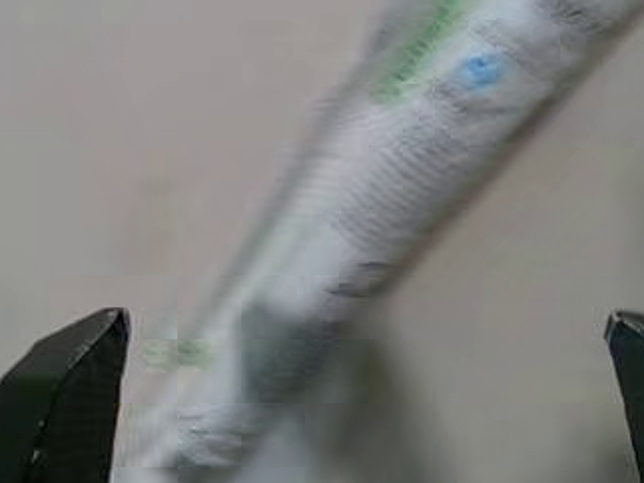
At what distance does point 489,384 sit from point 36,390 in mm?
72

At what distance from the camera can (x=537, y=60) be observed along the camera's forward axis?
0.410 feet

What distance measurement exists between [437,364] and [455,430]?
0.011 metres

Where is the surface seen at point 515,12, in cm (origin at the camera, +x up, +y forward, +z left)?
(3.6, 12.8, -3.1)

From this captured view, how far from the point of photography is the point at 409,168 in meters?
0.139

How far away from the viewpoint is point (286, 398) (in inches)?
6.11

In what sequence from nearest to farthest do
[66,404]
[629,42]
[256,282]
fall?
[66,404], [629,42], [256,282]

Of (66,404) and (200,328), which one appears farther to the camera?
(200,328)

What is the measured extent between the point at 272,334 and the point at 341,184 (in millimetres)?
33

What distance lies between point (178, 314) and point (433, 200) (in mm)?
67

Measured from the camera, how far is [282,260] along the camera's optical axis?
0.155 m

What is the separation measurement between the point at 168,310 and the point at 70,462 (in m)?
0.096

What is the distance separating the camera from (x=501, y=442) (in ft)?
0.412

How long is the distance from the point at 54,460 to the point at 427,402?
0.237 ft

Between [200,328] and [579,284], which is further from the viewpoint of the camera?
[200,328]

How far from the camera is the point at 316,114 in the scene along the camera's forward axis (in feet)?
0.510

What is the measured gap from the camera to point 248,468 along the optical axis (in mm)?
158

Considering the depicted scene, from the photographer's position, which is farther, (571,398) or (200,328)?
(200,328)

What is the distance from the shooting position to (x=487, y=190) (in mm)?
129

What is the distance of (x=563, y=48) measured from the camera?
0.122 m

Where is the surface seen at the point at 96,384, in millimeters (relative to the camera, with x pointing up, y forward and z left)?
(-17, 94, 27)

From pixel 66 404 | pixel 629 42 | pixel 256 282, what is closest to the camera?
pixel 66 404

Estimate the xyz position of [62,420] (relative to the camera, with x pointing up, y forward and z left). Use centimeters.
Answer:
(-1.8, 8.2, 2.7)
